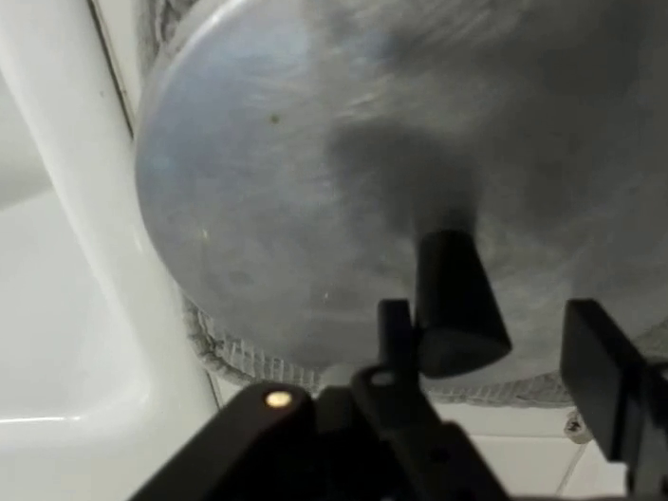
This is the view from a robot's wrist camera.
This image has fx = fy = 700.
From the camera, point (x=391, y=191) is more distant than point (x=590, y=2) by 3.4 centimeters.
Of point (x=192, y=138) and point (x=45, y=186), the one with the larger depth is point (x=45, y=186).
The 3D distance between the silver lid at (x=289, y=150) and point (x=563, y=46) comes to 6.0 centimeters.
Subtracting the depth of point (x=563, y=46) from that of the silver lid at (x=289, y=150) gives 2.3 centimeters.
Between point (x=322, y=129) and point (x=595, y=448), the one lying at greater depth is point (x=595, y=448).
